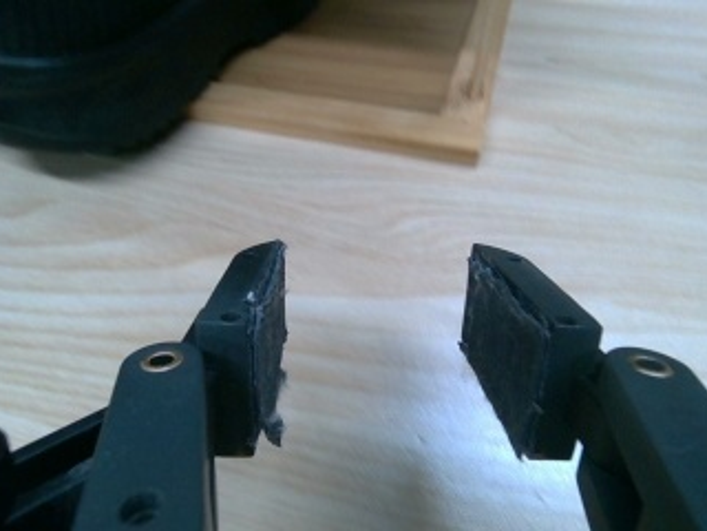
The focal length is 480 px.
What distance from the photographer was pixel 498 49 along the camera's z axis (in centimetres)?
24.9

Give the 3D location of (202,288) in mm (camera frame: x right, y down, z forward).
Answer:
(-55, 8, 172)

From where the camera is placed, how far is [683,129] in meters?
0.225

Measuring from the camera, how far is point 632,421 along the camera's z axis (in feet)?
0.202

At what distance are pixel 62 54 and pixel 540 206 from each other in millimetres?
192

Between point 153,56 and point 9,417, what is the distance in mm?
145

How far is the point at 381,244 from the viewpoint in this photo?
0.185 metres

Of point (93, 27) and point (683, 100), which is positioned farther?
point (683, 100)

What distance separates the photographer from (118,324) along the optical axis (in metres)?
0.163

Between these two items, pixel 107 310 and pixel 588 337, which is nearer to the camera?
pixel 588 337

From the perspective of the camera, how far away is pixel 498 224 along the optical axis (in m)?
0.191

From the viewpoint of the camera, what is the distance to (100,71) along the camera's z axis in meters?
0.181

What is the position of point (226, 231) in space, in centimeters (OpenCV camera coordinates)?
(-5.1, -1.4, 18.9)

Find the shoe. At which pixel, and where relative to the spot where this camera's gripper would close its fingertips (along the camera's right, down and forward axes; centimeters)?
(80, 89), offset (-10.9, -7.4, 6.7)

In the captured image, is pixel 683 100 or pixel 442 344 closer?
pixel 442 344

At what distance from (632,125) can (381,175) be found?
0.123 m

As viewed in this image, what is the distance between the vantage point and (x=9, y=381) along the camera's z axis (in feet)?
0.493

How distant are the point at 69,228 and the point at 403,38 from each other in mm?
196
